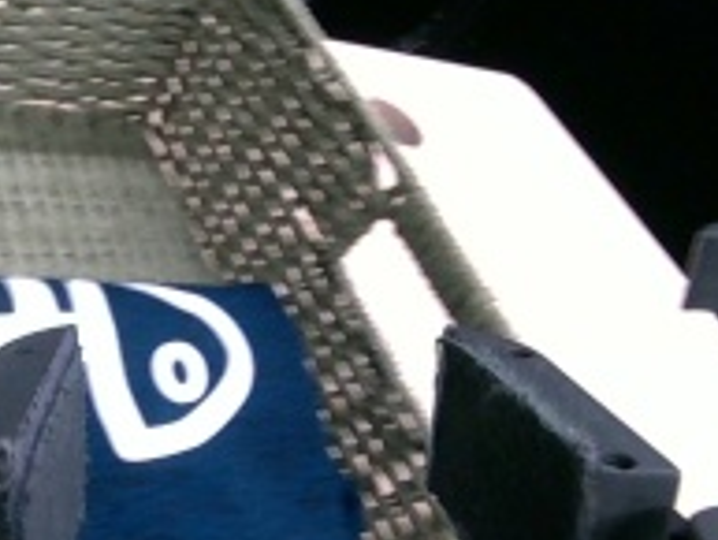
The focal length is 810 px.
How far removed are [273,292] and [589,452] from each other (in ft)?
0.799

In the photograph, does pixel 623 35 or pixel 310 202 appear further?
pixel 623 35

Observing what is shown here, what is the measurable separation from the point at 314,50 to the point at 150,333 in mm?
131

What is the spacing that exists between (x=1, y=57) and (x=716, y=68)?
138.6 cm

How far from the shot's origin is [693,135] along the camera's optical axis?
4.954 feet

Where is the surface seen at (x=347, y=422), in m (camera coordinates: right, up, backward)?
(-0.005, -0.059, -0.312)

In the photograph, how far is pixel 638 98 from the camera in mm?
1596

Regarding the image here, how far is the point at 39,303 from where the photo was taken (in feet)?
0.758

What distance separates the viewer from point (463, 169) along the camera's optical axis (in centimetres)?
61.7

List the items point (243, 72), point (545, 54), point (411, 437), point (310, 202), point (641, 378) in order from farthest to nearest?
1. point (545, 54)
2. point (641, 378)
3. point (243, 72)
4. point (310, 202)
5. point (411, 437)

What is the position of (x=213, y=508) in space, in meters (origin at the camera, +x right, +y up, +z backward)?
(-0.042, -0.070, -0.230)

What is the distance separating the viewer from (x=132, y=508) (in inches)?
8.40

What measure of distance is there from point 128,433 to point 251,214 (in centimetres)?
14.2

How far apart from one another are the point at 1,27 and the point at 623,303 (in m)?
0.469

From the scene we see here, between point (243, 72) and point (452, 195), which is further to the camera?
point (452, 195)

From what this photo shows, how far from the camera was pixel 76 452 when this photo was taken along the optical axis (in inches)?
3.74

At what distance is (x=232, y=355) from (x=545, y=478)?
0.204 metres

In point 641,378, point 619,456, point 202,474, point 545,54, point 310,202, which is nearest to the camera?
point 619,456

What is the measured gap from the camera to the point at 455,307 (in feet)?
0.897

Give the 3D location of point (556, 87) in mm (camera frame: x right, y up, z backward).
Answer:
(371, 354, -1733)

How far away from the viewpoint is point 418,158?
0.586m

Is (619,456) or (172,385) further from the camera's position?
(172,385)

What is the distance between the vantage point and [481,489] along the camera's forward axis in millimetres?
95
